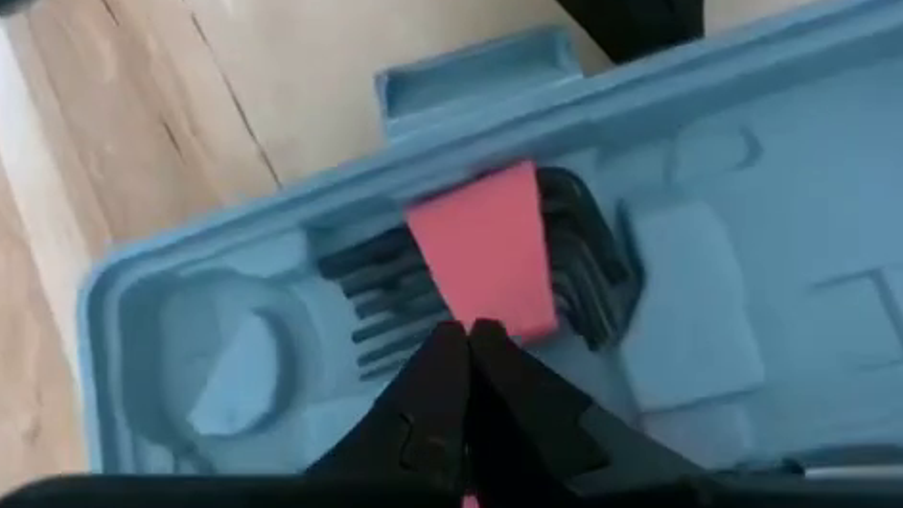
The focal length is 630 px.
The width of the red hex-key holder is 0.021 m.
The true length of the red hex-key holder, not its pixel size, is 0.030 m.
